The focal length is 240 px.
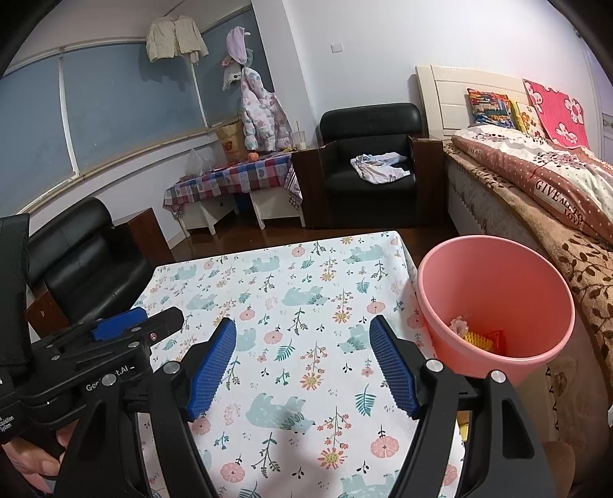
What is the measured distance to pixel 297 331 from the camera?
27.6 centimetres

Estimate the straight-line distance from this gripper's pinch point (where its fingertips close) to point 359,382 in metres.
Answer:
0.119

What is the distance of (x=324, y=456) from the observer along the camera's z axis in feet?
0.470

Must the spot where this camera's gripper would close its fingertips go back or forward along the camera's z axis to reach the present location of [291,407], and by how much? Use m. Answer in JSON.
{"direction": "forward", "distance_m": 0.062}

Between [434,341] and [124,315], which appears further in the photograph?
[434,341]

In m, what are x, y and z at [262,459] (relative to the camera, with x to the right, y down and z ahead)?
(-0.036, 0.172, 0.147)

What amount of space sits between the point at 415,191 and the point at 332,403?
4.191 ft

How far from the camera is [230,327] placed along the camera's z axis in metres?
0.108

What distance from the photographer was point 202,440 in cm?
16.5

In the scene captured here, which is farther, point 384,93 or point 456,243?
point 384,93

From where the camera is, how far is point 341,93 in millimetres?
1605

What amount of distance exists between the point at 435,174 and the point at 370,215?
47.5 cm

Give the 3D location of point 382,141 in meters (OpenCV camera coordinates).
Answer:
(0.570, -0.868, 1.503)

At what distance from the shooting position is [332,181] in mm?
1369

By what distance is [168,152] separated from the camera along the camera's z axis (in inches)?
71.03

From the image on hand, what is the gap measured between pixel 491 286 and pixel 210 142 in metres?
2.817

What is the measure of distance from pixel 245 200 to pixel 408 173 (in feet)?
5.116

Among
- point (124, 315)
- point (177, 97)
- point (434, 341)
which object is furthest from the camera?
point (177, 97)

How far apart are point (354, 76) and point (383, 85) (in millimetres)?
256

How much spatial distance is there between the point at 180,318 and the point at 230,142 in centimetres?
194.2

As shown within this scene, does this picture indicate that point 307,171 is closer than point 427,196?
No

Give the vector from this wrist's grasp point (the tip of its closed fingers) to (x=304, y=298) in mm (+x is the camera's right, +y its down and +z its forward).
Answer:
(-1, 17, 195)

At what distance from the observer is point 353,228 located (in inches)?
58.57

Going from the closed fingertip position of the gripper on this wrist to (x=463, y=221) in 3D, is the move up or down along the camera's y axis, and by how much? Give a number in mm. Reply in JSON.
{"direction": "up", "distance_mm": 220}

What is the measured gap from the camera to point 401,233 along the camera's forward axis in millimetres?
1328

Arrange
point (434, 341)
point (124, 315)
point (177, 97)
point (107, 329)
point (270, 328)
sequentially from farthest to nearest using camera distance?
point (177, 97) > point (270, 328) > point (434, 341) > point (124, 315) > point (107, 329)

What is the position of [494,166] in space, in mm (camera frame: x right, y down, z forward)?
(674, -331, 587)
